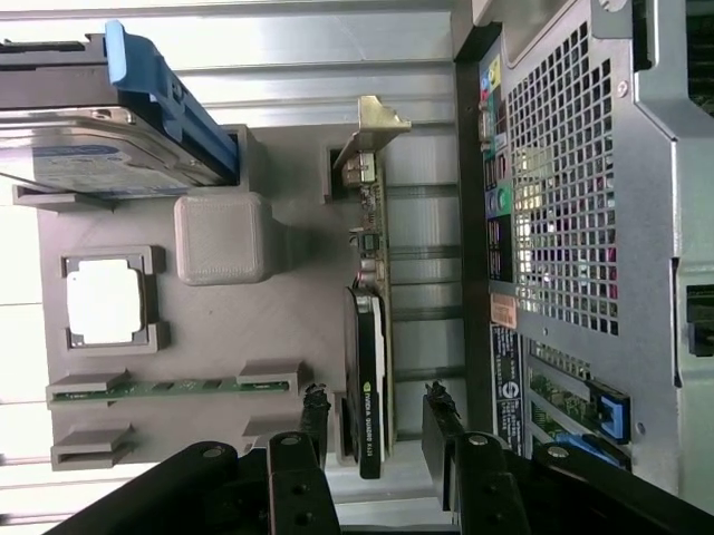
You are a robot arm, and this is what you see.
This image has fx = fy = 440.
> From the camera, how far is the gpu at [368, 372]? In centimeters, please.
20.4 centimeters
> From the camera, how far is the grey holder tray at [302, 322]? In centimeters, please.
28.0 centimeters
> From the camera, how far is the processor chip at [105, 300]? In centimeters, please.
25.8 centimeters
